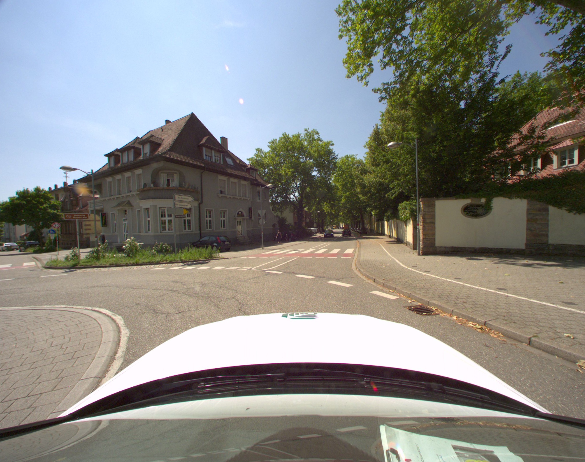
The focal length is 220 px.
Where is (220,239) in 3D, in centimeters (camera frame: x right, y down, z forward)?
(-652, 81, 1867)

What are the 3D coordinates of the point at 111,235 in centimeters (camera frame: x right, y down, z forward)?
(-2046, 64, 2424)

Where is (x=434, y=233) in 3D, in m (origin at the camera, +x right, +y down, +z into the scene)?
(6.83, 0.20, 10.82)

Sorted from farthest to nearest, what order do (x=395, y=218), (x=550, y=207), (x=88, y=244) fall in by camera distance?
(x=88, y=244) → (x=395, y=218) → (x=550, y=207)

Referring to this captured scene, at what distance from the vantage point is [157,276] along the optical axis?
8531mm

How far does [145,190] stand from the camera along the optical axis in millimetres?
18983

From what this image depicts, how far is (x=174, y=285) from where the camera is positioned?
270 inches

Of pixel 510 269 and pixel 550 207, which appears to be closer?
pixel 510 269

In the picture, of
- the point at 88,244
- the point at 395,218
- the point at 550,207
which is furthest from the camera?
the point at 88,244

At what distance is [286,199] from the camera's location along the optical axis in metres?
38.0

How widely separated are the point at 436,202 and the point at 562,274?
5.46 metres

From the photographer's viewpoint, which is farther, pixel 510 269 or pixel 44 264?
pixel 44 264

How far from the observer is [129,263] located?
11385 millimetres

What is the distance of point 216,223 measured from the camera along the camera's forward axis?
79.2 ft

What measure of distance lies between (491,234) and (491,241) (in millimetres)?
342

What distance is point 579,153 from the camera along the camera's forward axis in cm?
1571

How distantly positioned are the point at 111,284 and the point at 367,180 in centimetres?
1792

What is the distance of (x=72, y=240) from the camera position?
33.0 meters

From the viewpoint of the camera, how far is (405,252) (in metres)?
12.8

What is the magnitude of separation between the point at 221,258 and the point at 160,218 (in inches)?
389

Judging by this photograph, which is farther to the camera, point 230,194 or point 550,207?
point 230,194

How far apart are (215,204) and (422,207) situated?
66.2 ft

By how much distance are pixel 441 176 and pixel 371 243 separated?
29.4 ft
